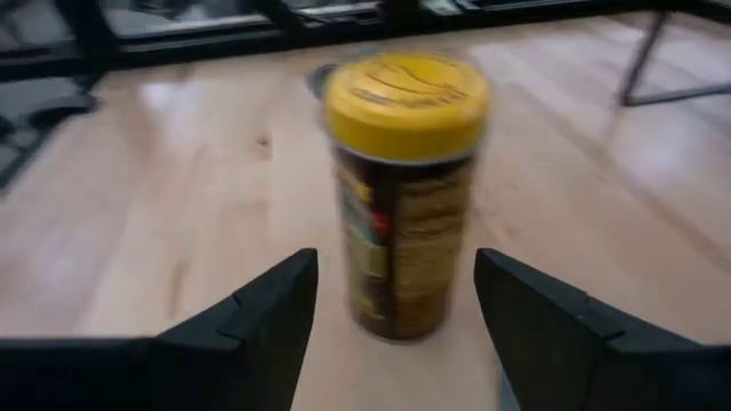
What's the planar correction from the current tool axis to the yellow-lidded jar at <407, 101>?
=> right by 0.001 meters; up by 0.047 meters
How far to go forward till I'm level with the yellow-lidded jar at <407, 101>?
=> 0.009 meters
